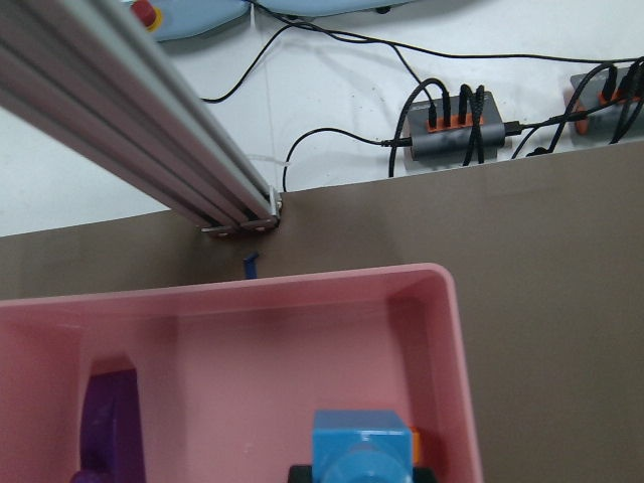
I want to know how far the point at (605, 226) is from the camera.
About 371 mm.
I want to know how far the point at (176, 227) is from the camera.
About 420 mm.
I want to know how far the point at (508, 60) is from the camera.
About 525 mm.
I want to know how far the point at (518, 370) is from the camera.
About 357 mm.
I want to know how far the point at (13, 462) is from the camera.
About 332 mm.
